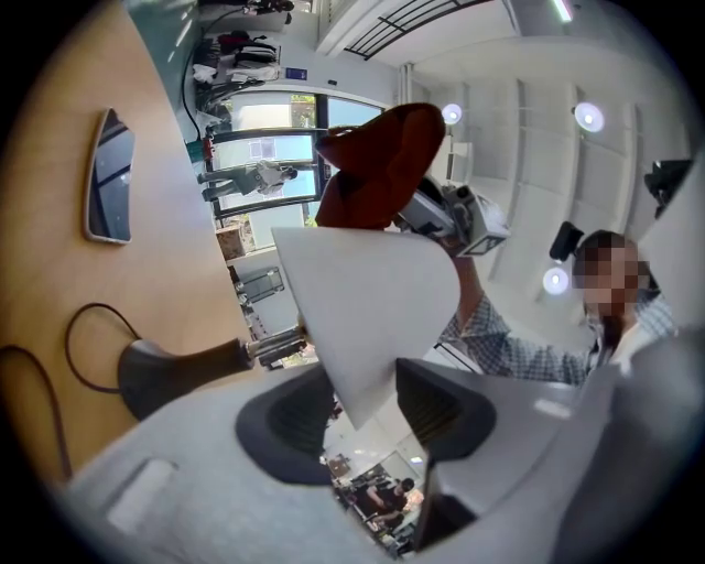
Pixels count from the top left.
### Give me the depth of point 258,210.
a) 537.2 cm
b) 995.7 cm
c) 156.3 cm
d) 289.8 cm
d

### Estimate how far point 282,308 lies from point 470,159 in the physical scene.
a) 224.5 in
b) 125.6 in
a

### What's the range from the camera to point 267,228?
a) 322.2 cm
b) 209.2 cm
a

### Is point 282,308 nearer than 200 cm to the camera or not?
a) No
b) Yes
a

